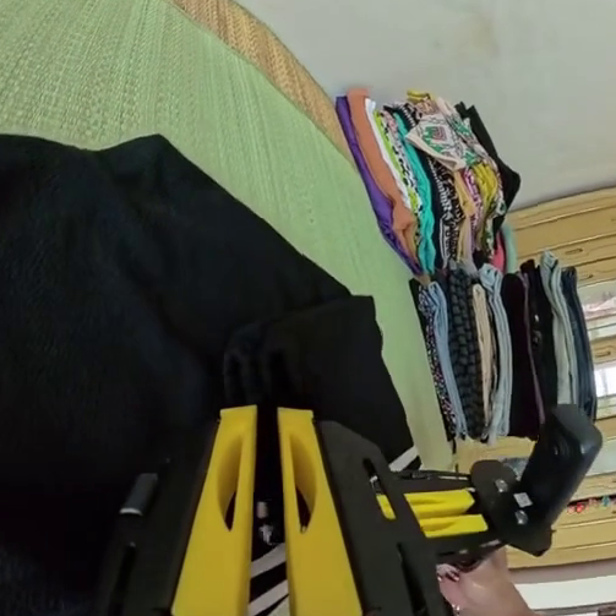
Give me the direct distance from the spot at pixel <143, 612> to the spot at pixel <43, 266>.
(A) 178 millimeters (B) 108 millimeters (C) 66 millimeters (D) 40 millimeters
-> A
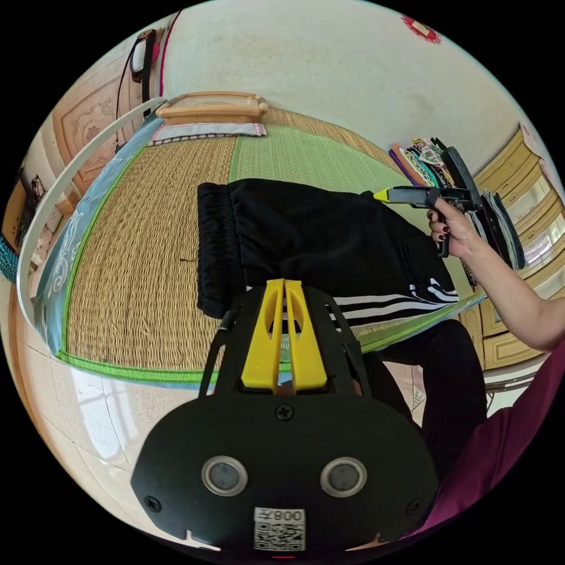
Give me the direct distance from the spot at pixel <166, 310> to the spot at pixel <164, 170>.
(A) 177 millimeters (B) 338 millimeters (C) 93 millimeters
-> B
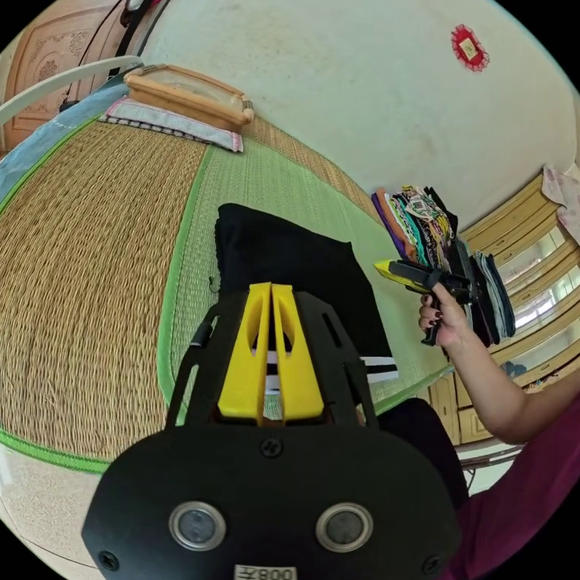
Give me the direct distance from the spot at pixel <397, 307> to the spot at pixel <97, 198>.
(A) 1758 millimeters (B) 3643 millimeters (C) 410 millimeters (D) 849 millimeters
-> D
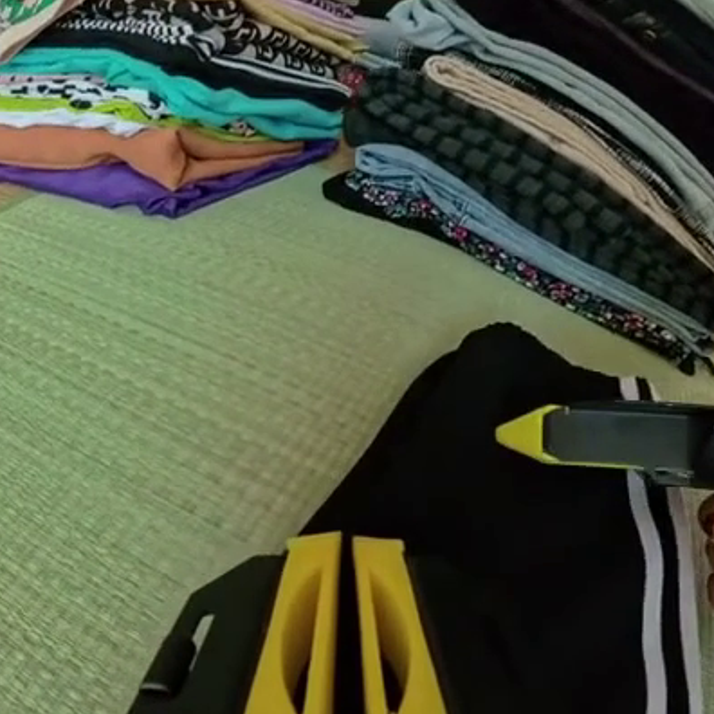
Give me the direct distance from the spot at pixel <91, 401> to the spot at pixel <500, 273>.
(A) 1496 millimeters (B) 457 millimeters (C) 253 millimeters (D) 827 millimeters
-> B
